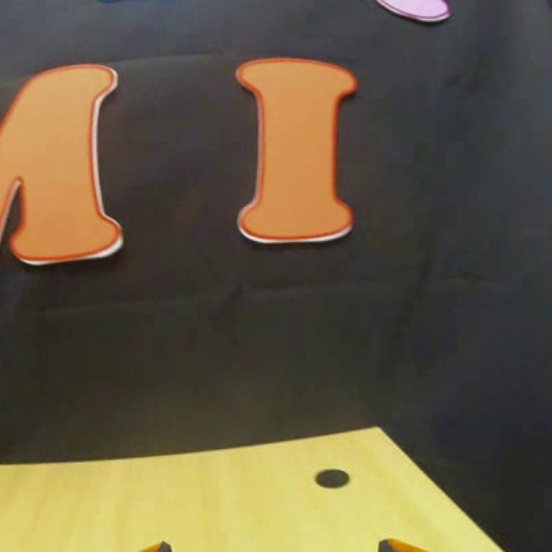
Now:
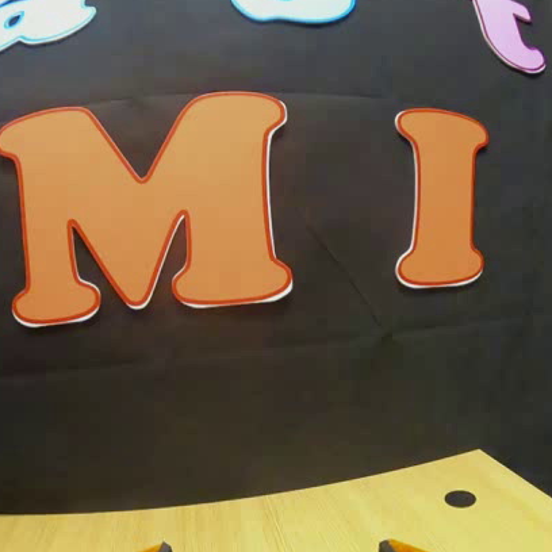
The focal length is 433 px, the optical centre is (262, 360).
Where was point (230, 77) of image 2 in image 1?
[73, 54]
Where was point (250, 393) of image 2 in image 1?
[94, 350]
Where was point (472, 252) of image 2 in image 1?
[337, 205]
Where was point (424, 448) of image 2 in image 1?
[304, 421]
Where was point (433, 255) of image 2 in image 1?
[282, 207]
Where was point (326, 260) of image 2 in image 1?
[165, 216]
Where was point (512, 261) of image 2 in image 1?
[394, 218]
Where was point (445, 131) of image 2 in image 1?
[298, 79]
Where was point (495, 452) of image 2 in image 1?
[393, 431]
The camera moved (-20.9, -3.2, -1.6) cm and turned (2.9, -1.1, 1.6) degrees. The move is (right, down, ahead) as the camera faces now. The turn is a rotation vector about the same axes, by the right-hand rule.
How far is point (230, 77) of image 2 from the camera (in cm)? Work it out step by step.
Same point in image 1: (73, 54)
Lens distortion: too large to triangulate
Estimated depth: about 42.4 cm
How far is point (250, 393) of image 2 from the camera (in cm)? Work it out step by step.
Same point in image 1: (94, 350)
Lens distortion: too large to triangulate
Estimated depth: about 59.7 cm
